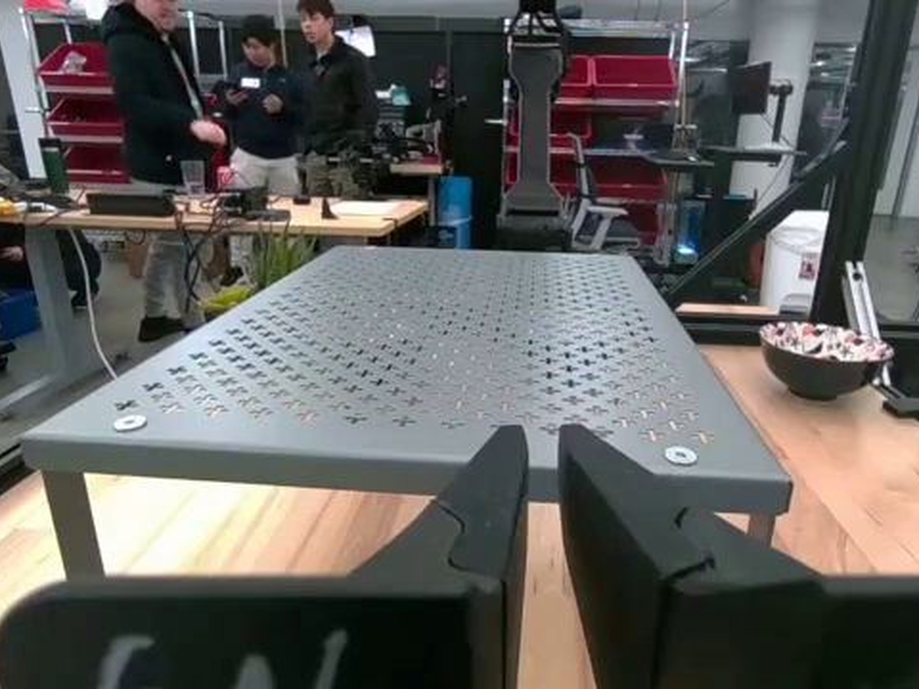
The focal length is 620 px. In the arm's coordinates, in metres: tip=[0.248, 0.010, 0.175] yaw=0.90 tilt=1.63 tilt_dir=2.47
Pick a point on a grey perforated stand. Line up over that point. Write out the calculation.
Grey perforated stand: pixel (427, 364)
Where the gripper would land: below the picture
Offset right in the picture: about -0.034 m
Offset up in the picture: about 0.136 m
Picture right, in the arm's axes = (cos(yaw), sin(yaw)) = (cos(0.90), sin(0.90)) = (0.622, 0.783)
Picture up, in the arm's axes = (-sin(yaw), cos(yaw)) = (-0.783, 0.622)
Move = offset right * picture right + offset up * picture up = -0.034 * (0.622, 0.783) + 0.136 * (-0.783, 0.622) = (-0.128, 0.058) m
New position = tip + move = (0.248, 0.010) + (-0.128, 0.058) = (0.120, 0.068) m
Length of the move = sqrt((-0.128)^2 + 0.058^2) = 0.141 m
Already lined up (within 0.02 m)? 0.141 >= 0.02, so no
